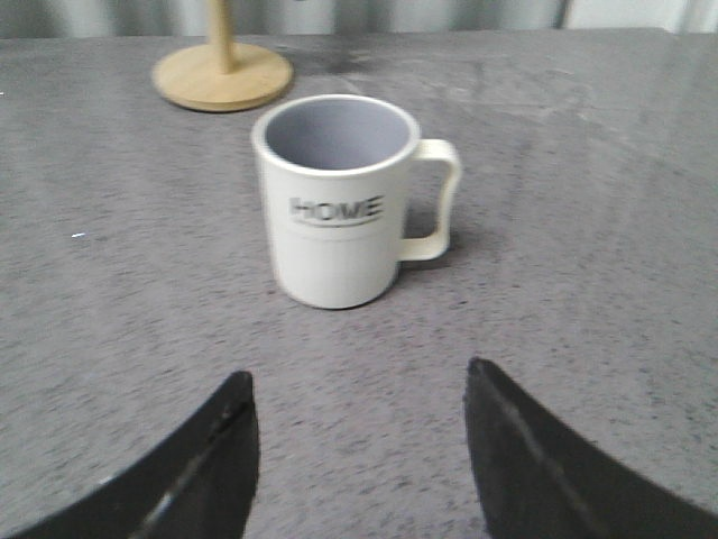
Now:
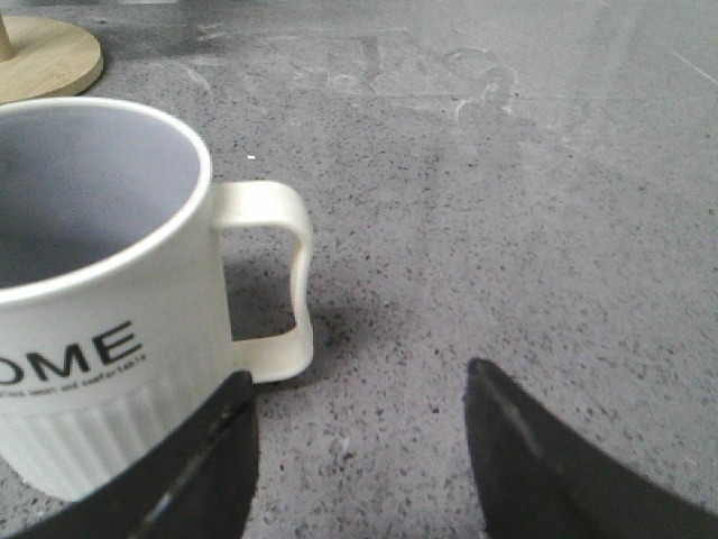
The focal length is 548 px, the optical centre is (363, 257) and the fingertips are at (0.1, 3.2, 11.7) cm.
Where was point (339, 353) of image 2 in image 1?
[456, 254]
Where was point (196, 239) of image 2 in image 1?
[404, 168]
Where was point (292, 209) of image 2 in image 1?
[454, 154]
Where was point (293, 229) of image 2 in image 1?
[452, 164]
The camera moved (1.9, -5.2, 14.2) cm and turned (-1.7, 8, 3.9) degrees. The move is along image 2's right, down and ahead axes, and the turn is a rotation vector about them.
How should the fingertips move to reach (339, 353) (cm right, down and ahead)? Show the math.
Same point in image 1: (456, 254)
Lens distortion: small
Corrected for the turn = (456, 254) rotated by (1.7, -8, -3.9) degrees = (378, 234)
Disparity in y = 234 − 353 = -119 px
Pixels from centre = 234 − 257 = -23 px
Depth = (focal length × move down − pixels from centre × move ahead) / disparity = (548 × (-5.2) − (-23) × 14.2) / (-119) = (-2849.6 − (-326.6)) / (-119) = -2523 / (-119) = 21.2 cm
Right of the camera = (x − centre x) × depth / focal length = (339 − 363) × 21.2 / 548 = -0.9 cm
Down from the camera = (y − centre y) × depth / focal length = (353 − 257) × 21.2 / 548 = 3.7 cm
Offset = (right, down, depth) − fingertips = (-0.9, 3.7, 21.2) − (0.1, 3.2, 11.7) = (-1.0, 0.5, 9.5) cm
Is that point where the fingertips would close? no
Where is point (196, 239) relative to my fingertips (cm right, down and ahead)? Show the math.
Same point in image 1: (404, 168)
Lens distortion: small
Corrected for the turn = (404, 168) rotated by (1.7, -8, -3.9) degrees = (321, 151)
Disparity in x = 321 − 196 = 125 px
Pixels from centre = 321 − 363 = -42 px
Depth = (focal length × move right − pixels from centre × move ahead) / disparity = (548 × 1.9 − (-42) × 14.2) / 125 = (1041.2 − (-596.4)) / 125 = 1637.6 / 125 = 13.1 cm
Right of the camera = (x − centre x) × depth / focal length = (196 − 363) × 13.1 / 548 = -4.0 cm
Down from the camera = (y − centre y) × depth / focal length = (239 − 257) × 13.1 / 548 = -0.4 cm
Offset = (right, down, depth) − fingertips = (-4.0, -0.4, 13.1) − (0.1, 3.2, 11.7) = (-4.1, -3.6, 1.4) cm
Is that point where the fingertips would close? no
